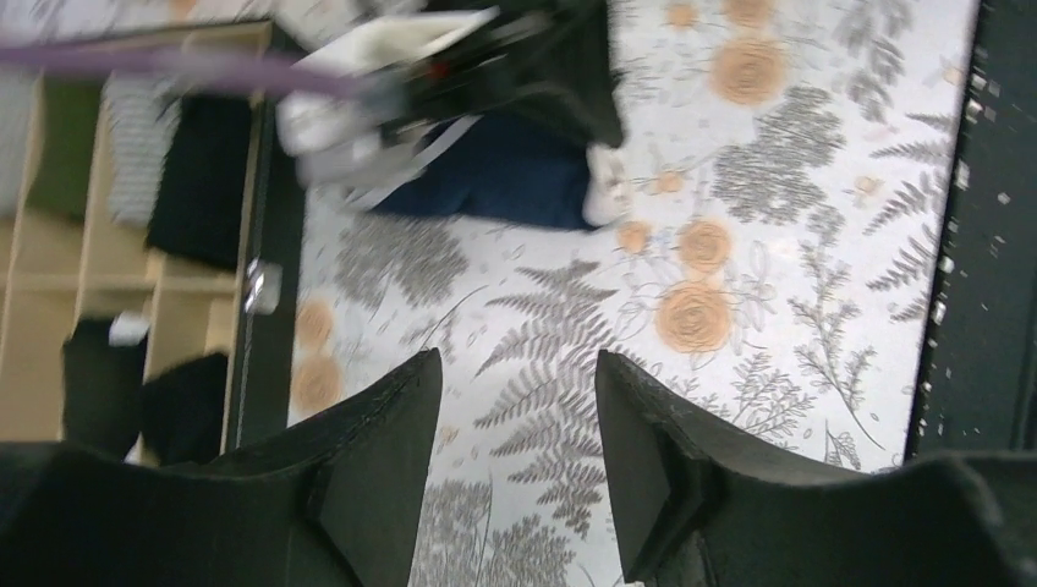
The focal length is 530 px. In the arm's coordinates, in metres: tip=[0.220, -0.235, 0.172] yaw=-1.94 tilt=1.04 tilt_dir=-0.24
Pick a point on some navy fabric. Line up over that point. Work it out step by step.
Navy fabric: pixel (509, 176)
Going straight down, the gripper lands at: (579, 372)
Gap right in the image ~ -0.037 m
Gap up in the image ~ 0.115 m
Image right, in the arm's axes = (cos(yaw), sin(yaw)) = (cos(-1.94), sin(-1.94)) = (-0.361, -0.933)
Image up, in the arm's axes = (-sin(yaw), cos(yaw)) = (0.933, -0.361)
Move = gap right * image right + gap up * image up = -0.037 * (-0.361, -0.933) + 0.115 * (0.933, -0.361) = (0.121, -0.007) m
Target = tip + move = (0.220, -0.235) + (0.121, -0.007) = (0.341, -0.242) m
Distance to move = sqrt(0.121**2 + (-0.007)**2) = 0.121 m
Lined up before moving (within 0.02 m)? 0.121 >= 0.02, so no
